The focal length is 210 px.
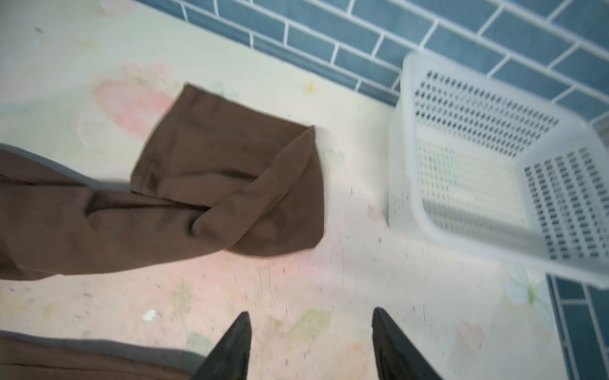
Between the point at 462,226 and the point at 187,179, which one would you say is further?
the point at 462,226

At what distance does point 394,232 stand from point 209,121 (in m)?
0.306

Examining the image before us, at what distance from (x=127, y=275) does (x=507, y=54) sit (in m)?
0.564

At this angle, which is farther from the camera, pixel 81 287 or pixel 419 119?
pixel 419 119

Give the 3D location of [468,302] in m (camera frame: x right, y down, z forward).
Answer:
(0.228, 0.143, 0.302)

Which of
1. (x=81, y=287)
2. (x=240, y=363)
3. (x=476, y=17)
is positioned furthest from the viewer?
(x=476, y=17)

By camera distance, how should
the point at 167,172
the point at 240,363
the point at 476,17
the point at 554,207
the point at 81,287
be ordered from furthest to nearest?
the point at 554,207, the point at 476,17, the point at 167,172, the point at 81,287, the point at 240,363

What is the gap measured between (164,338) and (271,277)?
0.379 feet

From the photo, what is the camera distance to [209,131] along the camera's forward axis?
11.80 inches

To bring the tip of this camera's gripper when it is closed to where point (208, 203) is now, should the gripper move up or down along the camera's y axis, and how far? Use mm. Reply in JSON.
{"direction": "up", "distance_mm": 41}

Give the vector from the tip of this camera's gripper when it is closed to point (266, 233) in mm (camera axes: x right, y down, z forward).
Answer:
(-51, -5, 173)

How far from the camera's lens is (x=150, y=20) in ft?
1.151

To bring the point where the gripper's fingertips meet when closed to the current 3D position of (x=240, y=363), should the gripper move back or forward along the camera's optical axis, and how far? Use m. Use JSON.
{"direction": "back", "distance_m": 0.017}

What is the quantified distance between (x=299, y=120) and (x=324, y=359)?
306 mm

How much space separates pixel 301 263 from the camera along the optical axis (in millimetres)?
267

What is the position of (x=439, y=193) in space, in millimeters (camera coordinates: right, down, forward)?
(219, -3, 357)

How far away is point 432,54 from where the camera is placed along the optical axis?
0.345 metres

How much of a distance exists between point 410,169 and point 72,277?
35.8 cm

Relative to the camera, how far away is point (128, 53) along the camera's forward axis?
319mm

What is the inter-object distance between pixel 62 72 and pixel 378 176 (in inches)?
18.13

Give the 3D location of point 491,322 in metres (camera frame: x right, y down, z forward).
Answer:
(0.257, 0.168, 0.299)

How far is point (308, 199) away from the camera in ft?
0.980

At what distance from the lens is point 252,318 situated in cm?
23.4

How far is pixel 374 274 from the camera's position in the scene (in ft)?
0.933

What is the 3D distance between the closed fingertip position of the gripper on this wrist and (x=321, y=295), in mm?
178

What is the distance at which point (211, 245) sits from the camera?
0.247 meters

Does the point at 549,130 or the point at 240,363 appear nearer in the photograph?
the point at 240,363
